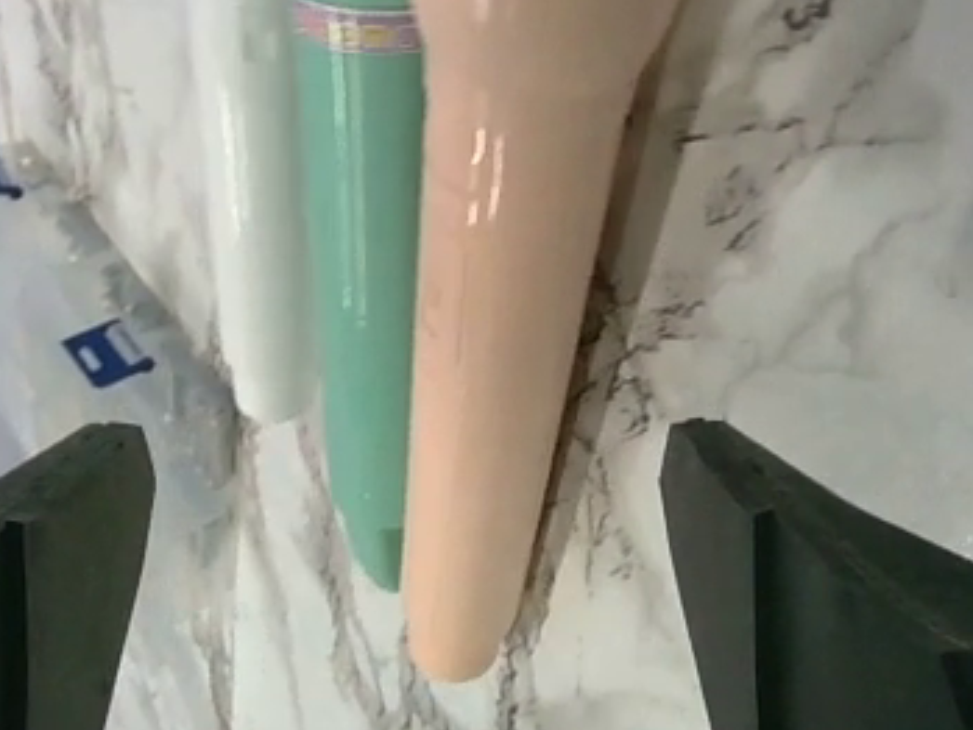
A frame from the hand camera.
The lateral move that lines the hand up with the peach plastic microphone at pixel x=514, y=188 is 0.02 m to the right.
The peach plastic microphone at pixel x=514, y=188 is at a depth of 0.19 m.
